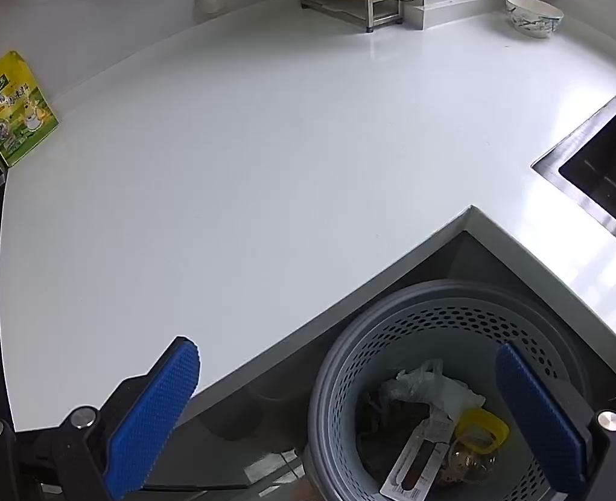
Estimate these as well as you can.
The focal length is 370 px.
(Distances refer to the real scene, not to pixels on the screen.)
range the spot at pixel [166, 104] to the spot at pixel [198, 314]: 35.2 centimetres
which nearer the spot at pixel [336, 233] vs the spot at pixel [166, 104]: The spot at pixel [336, 233]
which farther the spot at pixel [611, 261] vs the spot at pixel [550, 108]: The spot at pixel [550, 108]
